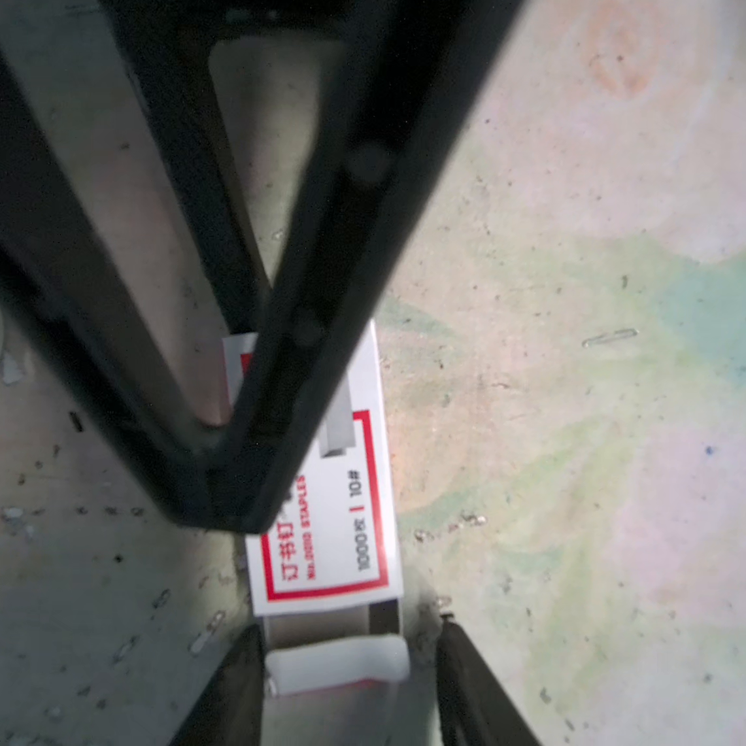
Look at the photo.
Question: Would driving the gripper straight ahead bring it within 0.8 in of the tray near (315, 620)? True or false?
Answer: True

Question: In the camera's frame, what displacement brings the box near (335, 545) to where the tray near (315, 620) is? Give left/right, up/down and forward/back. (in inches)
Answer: left 0.2 / down 0.6 / forward 0.2

